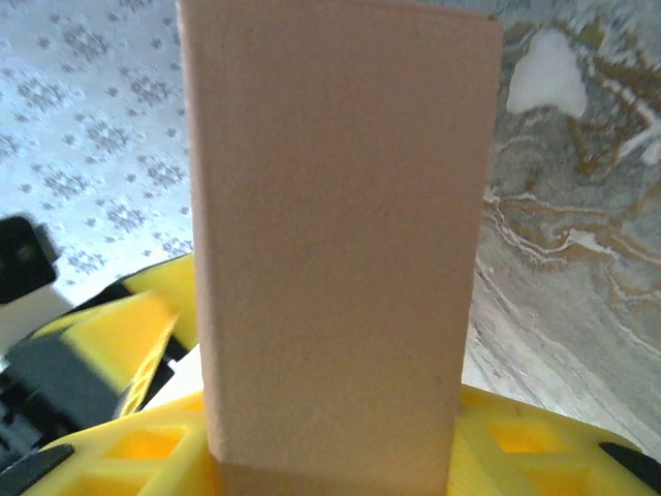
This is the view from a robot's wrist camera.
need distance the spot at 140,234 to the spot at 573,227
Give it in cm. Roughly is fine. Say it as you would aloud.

sixty-two centimetres

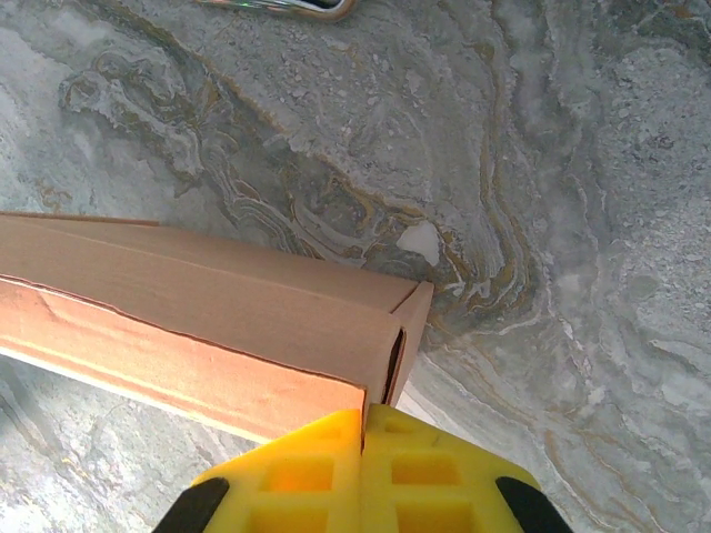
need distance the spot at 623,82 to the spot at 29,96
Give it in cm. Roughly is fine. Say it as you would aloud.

thirty-two centimetres

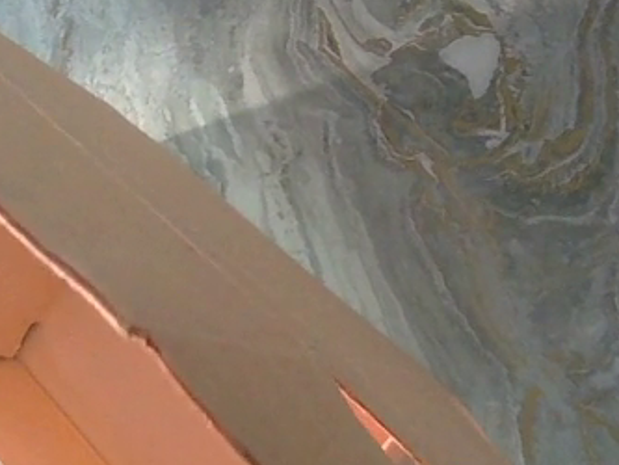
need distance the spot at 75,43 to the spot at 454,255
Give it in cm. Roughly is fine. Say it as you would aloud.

eighteen centimetres

